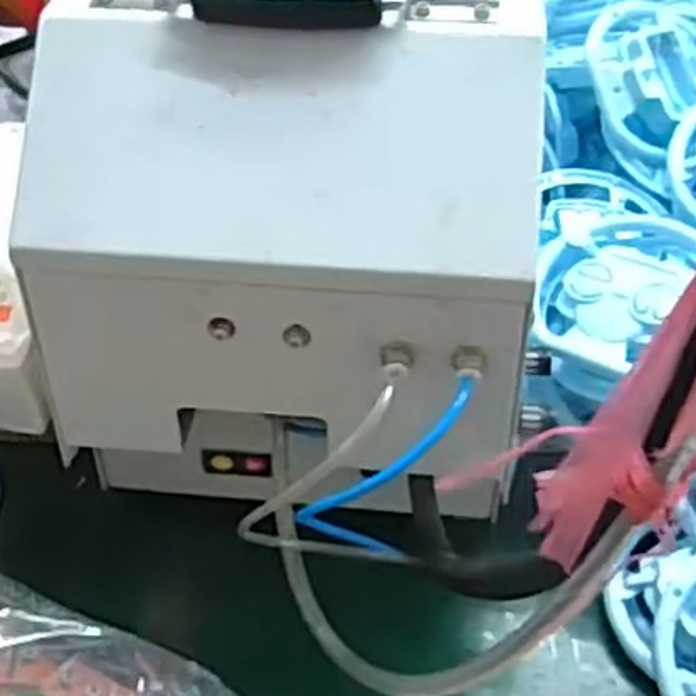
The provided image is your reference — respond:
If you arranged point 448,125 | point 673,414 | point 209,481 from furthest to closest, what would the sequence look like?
1. point 209,481
2. point 448,125
3. point 673,414

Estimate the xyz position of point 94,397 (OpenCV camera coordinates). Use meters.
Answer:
(-0.117, 0.023, 0.483)

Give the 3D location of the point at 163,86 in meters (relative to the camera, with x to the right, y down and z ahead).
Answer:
(-0.077, -0.109, 0.424)

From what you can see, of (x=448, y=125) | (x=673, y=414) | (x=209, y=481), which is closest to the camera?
(x=673, y=414)

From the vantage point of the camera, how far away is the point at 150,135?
425 mm

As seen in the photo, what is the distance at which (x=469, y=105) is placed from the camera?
41.4 centimetres

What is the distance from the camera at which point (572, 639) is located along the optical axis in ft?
1.768

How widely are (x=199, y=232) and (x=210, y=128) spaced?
0.044 m

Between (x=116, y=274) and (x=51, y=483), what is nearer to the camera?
(x=116, y=274)

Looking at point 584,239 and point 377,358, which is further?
point 584,239

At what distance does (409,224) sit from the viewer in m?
0.414

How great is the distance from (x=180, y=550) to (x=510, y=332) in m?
0.233

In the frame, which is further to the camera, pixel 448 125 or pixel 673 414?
pixel 448 125

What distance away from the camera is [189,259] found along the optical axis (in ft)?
1.397

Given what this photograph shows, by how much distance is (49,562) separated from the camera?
1.849 feet

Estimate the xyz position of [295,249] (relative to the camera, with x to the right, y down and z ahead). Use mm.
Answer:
(-22, -40, 419)

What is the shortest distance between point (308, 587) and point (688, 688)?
0.586ft

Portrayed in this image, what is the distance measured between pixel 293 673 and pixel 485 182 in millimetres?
265

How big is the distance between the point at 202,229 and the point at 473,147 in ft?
0.378

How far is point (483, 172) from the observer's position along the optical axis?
41.0cm

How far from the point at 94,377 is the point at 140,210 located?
91mm

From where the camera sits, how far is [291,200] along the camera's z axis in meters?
0.420

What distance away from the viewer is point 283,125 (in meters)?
0.422
